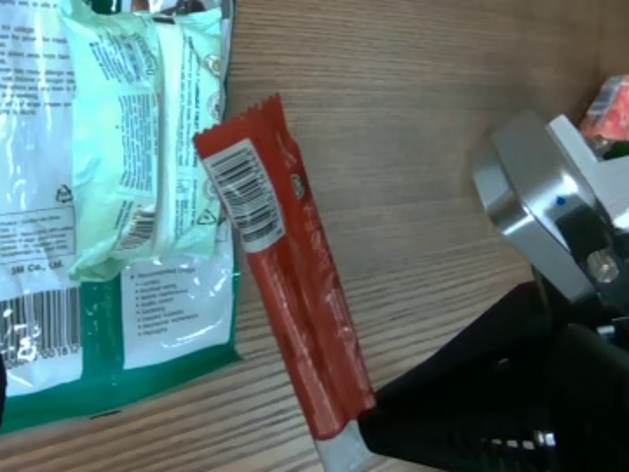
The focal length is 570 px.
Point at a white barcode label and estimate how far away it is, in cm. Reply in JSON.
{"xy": [234, 166], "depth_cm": 17.0}
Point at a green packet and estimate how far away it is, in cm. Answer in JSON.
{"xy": [145, 54], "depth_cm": 23.0}
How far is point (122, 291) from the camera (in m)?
0.272
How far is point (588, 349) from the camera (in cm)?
8.3
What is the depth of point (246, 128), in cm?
17.0
